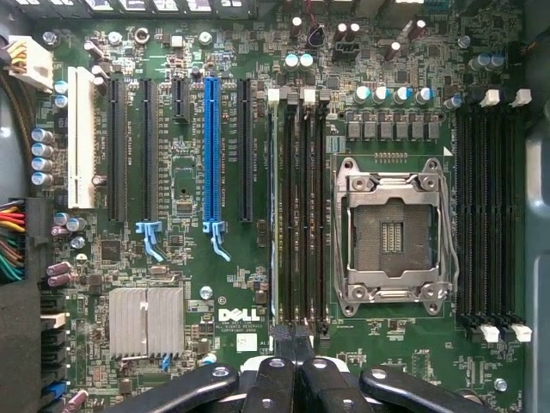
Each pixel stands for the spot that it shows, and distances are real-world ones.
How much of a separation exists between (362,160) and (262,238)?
8.4 centimetres

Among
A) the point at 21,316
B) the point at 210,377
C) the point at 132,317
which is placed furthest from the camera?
the point at 132,317

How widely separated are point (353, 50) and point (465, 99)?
8.2cm

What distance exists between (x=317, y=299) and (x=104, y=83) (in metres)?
0.19

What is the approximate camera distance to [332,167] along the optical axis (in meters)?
0.22

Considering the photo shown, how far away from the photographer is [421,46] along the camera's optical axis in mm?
226

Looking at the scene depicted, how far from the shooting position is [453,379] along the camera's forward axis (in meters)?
0.23

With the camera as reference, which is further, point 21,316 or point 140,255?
point 140,255

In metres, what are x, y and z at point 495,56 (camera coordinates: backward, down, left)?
(-0.220, -0.101, -0.145)

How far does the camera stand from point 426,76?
0.23m

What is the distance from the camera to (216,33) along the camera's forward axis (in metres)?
0.22

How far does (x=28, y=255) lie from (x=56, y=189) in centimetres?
4.6

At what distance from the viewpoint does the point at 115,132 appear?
21.0 cm

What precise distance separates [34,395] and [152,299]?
0.08m

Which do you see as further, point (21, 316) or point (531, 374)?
point (531, 374)

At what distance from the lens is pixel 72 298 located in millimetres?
220

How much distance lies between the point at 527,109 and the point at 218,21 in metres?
0.21

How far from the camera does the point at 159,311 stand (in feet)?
0.70

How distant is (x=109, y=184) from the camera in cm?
21.2

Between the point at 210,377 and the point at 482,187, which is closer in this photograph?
the point at 210,377

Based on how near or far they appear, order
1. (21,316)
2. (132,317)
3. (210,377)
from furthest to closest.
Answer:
1. (132,317)
2. (21,316)
3. (210,377)

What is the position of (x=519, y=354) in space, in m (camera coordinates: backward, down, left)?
(-0.229, 0.098, -0.168)

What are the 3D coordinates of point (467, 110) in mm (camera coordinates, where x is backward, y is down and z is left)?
(-219, -65, -126)
